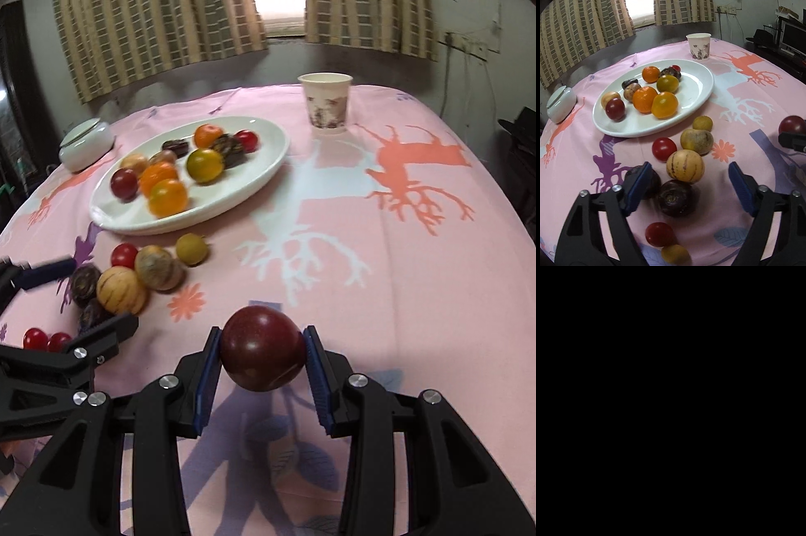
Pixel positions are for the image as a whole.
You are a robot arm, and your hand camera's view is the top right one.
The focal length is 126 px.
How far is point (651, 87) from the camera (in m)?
0.20
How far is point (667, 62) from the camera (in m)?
0.30
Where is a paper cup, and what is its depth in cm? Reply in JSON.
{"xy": [699, 46], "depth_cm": 29.4}
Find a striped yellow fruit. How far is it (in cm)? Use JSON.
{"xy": [685, 166], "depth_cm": 11.5}
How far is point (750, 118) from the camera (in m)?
0.19
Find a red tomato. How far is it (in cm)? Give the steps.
Position in the image: (664, 148)
Endpoints: (655, 157), (671, 139)
Size in pixels = √((671 − 655)² + (157 − 139)²) = 24 px
Physical size ≈ 2.9 cm
Distance = focal length × physical size ÷ size in pixels = 126 × 2.9 ÷ 24 = 15.2 cm
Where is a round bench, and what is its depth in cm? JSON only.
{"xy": [782, 98], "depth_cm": 20.6}
